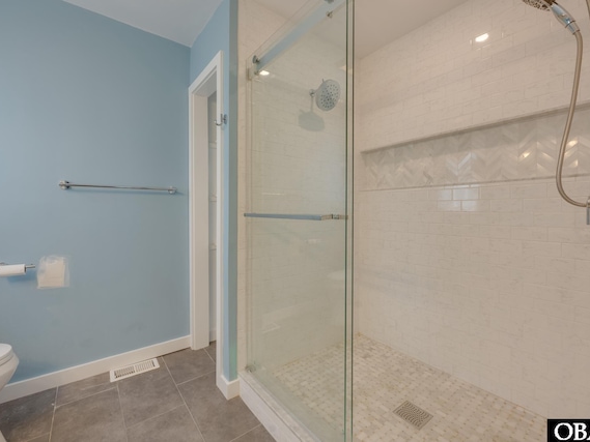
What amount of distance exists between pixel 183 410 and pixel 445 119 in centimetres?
250

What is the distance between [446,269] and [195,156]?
2.09 m

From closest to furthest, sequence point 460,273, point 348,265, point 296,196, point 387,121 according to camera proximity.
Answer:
point 348,265 < point 296,196 < point 460,273 < point 387,121

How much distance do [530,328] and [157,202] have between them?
2.59 meters

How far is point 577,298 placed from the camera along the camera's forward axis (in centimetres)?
140

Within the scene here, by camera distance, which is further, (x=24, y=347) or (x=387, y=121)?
(x=387, y=121)

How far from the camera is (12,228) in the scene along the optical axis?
5.26 feet

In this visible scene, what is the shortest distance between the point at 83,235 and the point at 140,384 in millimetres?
1071

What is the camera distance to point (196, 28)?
6.42ft

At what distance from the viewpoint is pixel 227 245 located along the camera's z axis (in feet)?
5.41

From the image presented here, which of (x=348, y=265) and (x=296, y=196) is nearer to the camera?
(x=348, y=265)

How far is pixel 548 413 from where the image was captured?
147 centimetres

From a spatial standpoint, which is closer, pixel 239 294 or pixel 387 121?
pixel 239 294

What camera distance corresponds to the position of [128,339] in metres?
1.99

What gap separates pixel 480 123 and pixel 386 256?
116cm

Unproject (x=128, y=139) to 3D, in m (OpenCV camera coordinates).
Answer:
(-1.21, -0.59, 1.94)

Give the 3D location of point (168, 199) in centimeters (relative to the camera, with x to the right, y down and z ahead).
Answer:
(-101, -17, 213)

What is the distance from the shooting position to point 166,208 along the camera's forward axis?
83.6 inches

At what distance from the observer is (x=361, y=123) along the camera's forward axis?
2462mm

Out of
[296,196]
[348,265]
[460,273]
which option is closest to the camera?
[348,265]

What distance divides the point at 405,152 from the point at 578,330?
58.6 inches

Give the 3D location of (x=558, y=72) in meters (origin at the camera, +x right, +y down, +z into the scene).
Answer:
(1.38, -0.78, 1.42)

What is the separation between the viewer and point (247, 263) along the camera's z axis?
1.73 metres
